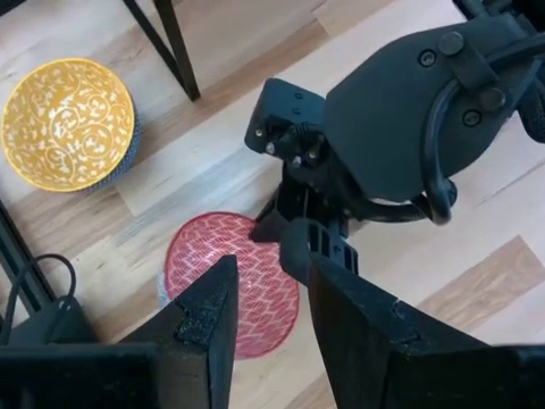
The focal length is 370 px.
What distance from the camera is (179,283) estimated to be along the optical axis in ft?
0.910

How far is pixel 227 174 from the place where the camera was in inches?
14.60

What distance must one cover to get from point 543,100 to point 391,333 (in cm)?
15.7

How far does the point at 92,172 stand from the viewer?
349mm

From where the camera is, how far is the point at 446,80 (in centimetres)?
15.0

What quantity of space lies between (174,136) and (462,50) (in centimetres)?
28.5

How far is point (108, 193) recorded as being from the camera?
0.362 metres

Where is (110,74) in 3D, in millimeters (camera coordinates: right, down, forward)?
(-144, -115, 314)

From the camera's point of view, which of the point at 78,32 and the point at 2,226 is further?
the point at 78,32

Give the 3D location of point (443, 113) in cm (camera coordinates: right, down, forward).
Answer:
(6.7, -3.6, 15.2)

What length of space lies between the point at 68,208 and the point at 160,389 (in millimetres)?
379

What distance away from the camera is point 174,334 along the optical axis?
5.9 cm

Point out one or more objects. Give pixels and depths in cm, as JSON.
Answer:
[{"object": "yellow bowl", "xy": [68, 123], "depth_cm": 35.5}]

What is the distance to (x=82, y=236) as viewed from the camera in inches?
13.98

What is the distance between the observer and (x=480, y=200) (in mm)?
380

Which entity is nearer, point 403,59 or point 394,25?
point 403,59

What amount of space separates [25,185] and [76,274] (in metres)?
0.108
